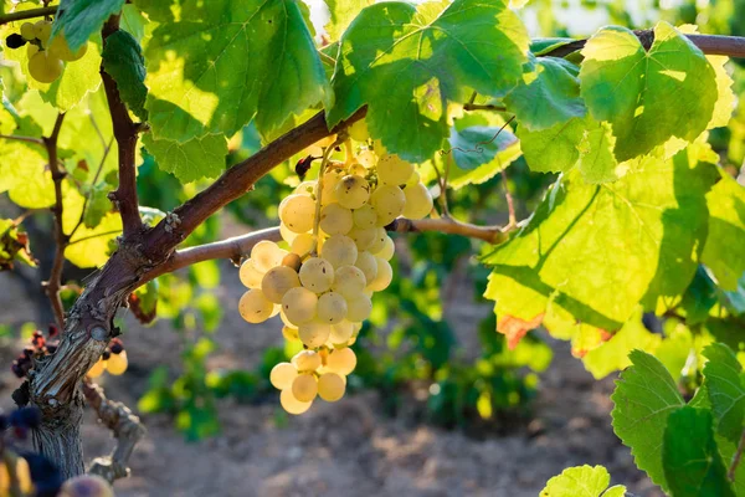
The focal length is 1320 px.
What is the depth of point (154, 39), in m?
0.559
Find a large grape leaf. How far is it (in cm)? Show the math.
Location: (605, 245)
Endpoints: (488, 297), (709, 185)
Span in the image = √((709 - 488)² + (297 - 185)²) = 248 px
Actual span ≈ 14.8 cm
Distance from the camera = focal length × actual span / span in the image = 1320 × 14.8 / 248 = 78.8 cm
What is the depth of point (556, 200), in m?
0.771
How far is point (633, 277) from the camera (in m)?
0.798
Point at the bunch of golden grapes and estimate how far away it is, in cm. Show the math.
Location: (330, 267)
Endpoints: (281, 401), (375, 153)
Span in the image = √((375 - 281)² + (401 - 153)²) = 265 px
Actual span ≈ 12.4 cm
Distance from the camera = focal length × actual span / span in the image = 1320 × 12.4 / 265 = 61.8 cm
